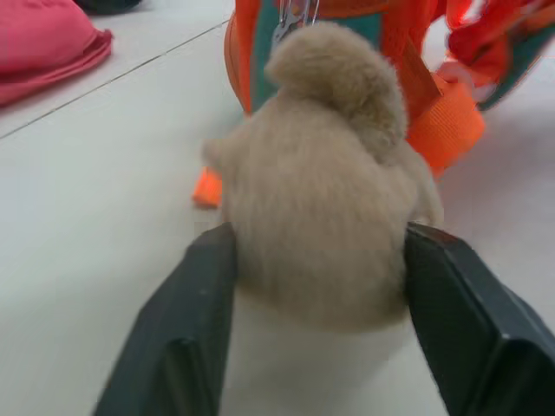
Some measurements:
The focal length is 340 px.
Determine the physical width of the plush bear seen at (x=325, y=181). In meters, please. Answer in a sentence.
For the plush bear seen at (x=325, y=181), the width is 0.061m.
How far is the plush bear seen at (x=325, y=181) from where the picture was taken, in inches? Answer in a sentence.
From the viewpoint of this photo, the plush bear seen at (x=325, y=181) is 3.3in away.
